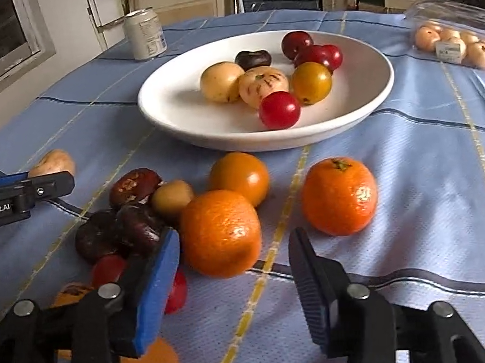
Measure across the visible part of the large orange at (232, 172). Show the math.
Real span ≈ 3.7 cm
Edges: (213, 165), (269, 187)
Span in pixels = √((269 − 213)² + (187 − 165)²) = 60 px
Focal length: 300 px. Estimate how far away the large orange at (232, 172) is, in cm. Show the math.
Distance from the camera = focal length × real span / span in pixels = 300 × 3.7 / 60 = 18.5 cm
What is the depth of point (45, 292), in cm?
16.1
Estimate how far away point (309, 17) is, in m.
0.53
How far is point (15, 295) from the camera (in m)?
0.16
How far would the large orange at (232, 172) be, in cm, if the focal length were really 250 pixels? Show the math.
Distance from the camera = focal length × real span / span in pixels = 250 × 3.7 / 60 = 15.4 cm
